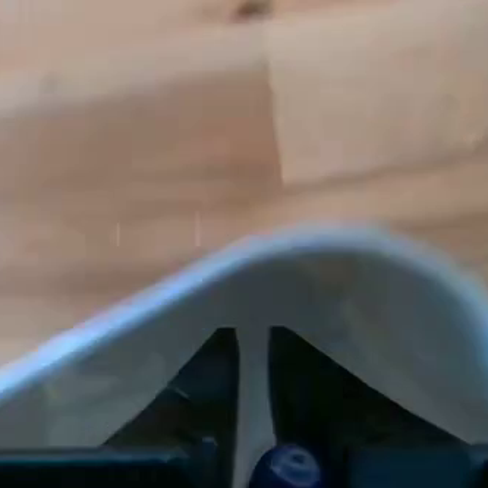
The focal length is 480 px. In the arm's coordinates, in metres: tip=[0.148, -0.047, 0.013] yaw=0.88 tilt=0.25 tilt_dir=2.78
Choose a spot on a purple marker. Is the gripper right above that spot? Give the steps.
Purple marker: pixel (283, 472)
Spot straight below the gripper: (255, 315)
Error right in the image: about 0.004 m
Error up in the image: about -0.005 m
Image right, in the arm's axes = (cos(yaw), sin(yaw)) = (cos(0.88), sin(0.88)) = (0.637, 0.771)
Image up, in the arm's axes = (-sin(yaw), cos(yaw)) = (-0.771, 0.637)
Move = error right * image right + error up * image up = 0.004 * (0.637, 0.771) + (-0.005) * (-0.771, 0.637) = (0.006, 0.000) m
New position = tip + move = (0.148, -0.047) + (0.006, 0.000) = (0.154, -0.047) m
Length of the move = sqrt(0.006^2 + 0.000^2) = 0.006 m
Lined up (within 0.02 m)? 0.006 < 0.02, so yes
